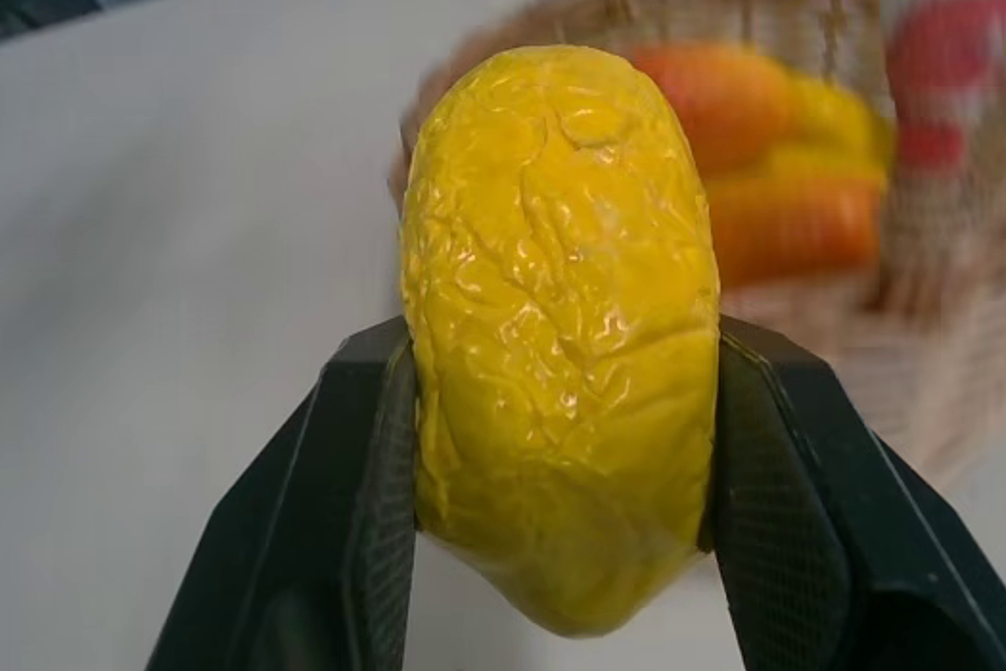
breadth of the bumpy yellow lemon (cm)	3.3
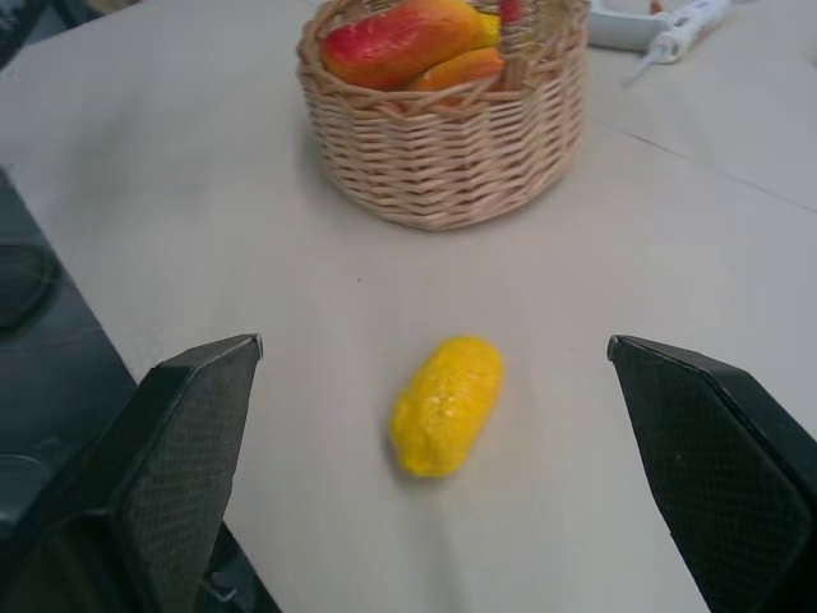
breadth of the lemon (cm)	4.1
